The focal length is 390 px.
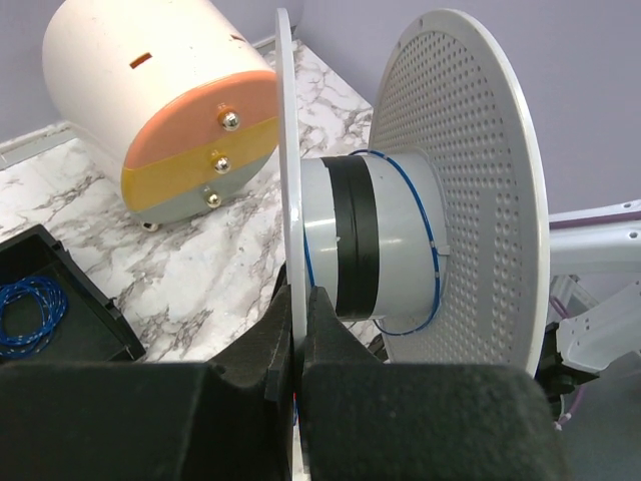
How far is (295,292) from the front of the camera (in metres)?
0.100

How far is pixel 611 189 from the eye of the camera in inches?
27.36

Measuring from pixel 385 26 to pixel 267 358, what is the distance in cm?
83.9

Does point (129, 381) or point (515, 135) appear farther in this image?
point (515, 135)

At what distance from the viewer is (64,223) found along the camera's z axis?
0.513m

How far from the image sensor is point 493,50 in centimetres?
12.6

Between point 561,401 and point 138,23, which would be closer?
point 138,23

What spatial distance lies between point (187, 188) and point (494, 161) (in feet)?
1.401

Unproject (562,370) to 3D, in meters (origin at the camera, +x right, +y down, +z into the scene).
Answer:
(0.337, 0.176, 0.549)

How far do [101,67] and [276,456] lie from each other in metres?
0.424

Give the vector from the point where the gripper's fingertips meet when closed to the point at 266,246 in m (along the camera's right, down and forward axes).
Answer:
(-0.081, -0.018, 0.459)

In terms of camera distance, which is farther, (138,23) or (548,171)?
(548,171)

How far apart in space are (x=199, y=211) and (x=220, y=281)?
0.105m

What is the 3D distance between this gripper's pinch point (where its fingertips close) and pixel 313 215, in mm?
32

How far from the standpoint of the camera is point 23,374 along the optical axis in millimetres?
33

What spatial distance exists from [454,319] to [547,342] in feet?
1.680

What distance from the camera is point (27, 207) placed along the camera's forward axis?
1.659 feet

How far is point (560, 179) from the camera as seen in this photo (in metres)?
0.738

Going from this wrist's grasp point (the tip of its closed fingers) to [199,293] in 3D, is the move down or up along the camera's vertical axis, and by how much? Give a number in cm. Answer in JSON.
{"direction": "down", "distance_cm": 4.7}

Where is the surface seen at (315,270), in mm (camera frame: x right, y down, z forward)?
(-3, 10, 159)

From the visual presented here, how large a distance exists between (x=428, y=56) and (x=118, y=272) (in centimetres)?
47.9

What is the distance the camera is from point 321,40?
880 mm

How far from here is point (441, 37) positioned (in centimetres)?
15.8

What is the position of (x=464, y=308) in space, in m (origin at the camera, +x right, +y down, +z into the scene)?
(0.054, 0.024, 0.150)

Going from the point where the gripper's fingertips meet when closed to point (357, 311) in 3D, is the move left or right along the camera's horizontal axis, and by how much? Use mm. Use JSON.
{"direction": "right", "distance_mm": 21}

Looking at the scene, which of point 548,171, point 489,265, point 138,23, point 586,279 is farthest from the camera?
point 586,279

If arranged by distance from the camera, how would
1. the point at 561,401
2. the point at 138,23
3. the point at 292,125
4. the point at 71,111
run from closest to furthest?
the point at 292,125, the point at 138,23, the point at 71,111, the point at 561,401
